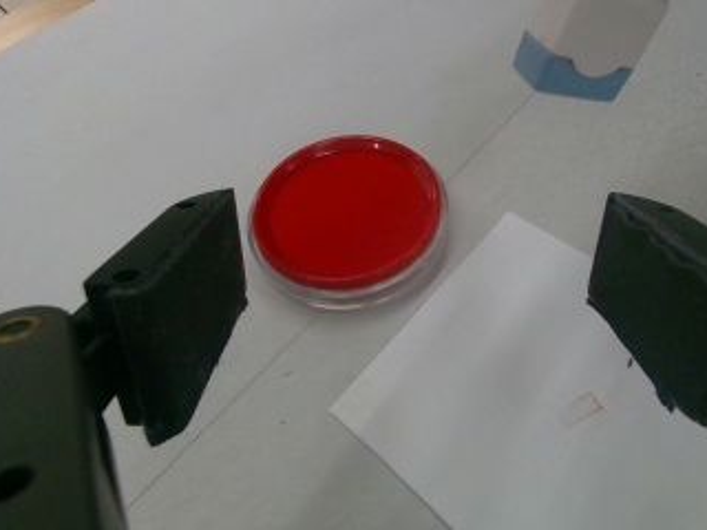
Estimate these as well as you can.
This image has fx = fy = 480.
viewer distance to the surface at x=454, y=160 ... 8.5 inches
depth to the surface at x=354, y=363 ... 6.7 inches
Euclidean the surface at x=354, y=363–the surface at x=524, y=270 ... 2.9 inches
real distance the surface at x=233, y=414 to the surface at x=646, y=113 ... 8.7 inches
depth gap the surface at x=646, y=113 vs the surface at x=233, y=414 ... 1.9 inches
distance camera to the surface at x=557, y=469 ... 5.5 inches
